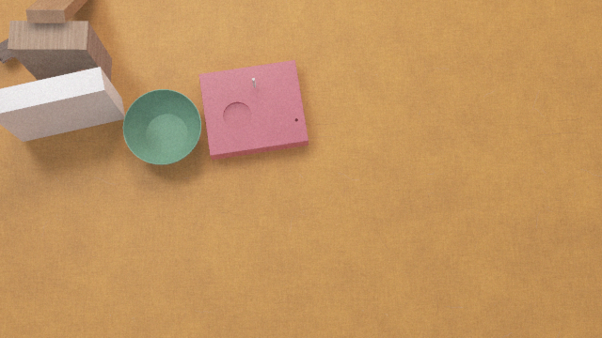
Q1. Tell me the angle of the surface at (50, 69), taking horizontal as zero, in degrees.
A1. 90 degrees

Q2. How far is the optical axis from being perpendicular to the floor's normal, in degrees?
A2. 77 degrees

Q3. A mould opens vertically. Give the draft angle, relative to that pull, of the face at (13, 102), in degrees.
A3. 90 degrees

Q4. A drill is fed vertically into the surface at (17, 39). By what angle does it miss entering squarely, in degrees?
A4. 0 degrees

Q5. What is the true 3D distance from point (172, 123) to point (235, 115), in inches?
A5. 4 in

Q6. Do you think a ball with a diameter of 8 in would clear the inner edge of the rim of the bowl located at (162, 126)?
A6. no

